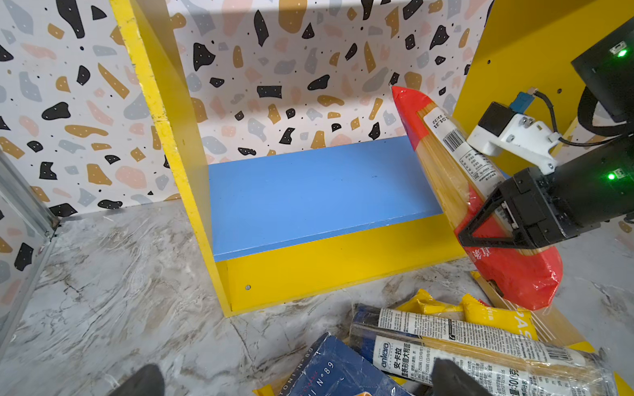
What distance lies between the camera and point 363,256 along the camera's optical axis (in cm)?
50.9

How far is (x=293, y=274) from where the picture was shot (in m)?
0.47

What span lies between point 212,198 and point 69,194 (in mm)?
405

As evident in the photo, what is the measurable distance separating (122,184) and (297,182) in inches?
16.77

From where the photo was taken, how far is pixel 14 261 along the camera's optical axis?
1.566 ft

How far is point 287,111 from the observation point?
0.62 meters

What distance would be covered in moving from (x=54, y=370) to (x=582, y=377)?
64.8 cm

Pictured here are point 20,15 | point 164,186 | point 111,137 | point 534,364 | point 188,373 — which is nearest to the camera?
point 534,364

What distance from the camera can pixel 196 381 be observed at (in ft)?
1.13

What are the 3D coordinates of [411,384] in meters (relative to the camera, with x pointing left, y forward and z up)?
(-0.128, 0.361, -0.239)

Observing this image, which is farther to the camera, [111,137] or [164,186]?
[164,186]

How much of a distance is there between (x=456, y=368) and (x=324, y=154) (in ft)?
1.46

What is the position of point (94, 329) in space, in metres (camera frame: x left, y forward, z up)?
(0.350, 0.387, -0.192)

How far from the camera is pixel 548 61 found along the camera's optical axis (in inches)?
16.29

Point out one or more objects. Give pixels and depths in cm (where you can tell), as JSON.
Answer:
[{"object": "blue board", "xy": [315, 196], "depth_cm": 42.2}, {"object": "clear dark-labelled bag", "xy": [474, 356]}, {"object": "red-and-clear spaghetti bag", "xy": [449, 167]}]

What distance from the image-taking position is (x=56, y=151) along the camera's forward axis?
19.93 inches

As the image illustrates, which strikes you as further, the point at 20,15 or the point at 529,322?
the point at 20,15

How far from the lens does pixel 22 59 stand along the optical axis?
424 millimetres
